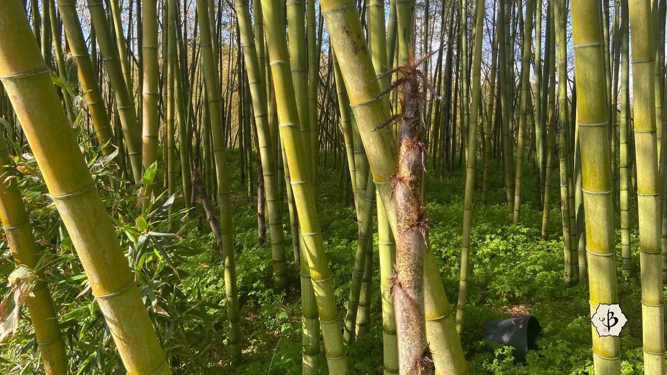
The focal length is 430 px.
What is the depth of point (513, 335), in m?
2.727
